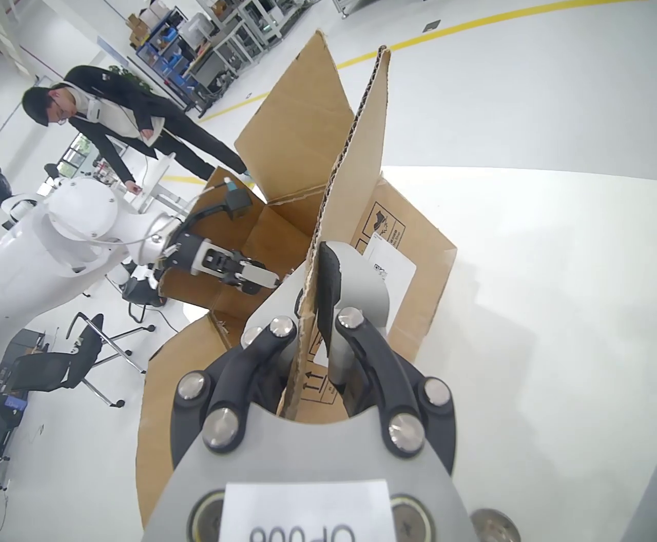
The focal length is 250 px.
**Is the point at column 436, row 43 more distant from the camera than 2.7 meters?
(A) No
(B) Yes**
(A)

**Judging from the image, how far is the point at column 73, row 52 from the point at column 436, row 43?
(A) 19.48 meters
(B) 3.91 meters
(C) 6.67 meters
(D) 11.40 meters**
(C)

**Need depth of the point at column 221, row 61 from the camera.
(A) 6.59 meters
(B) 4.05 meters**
(B)

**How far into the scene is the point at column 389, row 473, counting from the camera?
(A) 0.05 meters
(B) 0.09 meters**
(A)

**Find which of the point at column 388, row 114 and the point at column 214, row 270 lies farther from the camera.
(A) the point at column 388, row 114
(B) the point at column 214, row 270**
(A)

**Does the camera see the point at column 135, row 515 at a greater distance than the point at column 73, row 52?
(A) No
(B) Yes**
(A)

